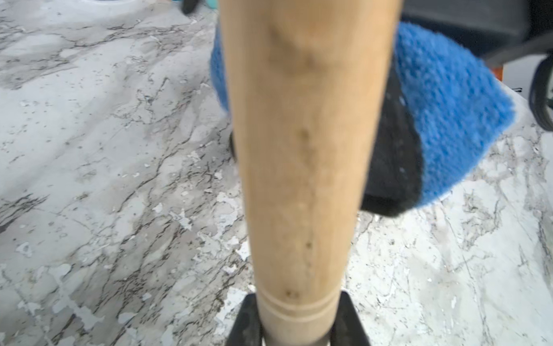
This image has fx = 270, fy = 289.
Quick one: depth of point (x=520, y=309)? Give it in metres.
0.232 m from the camera.

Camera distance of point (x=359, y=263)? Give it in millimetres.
Maybe 219 mm.

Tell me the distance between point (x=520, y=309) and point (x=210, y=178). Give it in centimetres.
approx 28.3 cm

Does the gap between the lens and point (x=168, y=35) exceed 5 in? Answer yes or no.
Yes.

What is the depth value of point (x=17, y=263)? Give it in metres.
About 0.170 m.

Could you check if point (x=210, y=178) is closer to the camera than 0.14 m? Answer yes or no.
No.

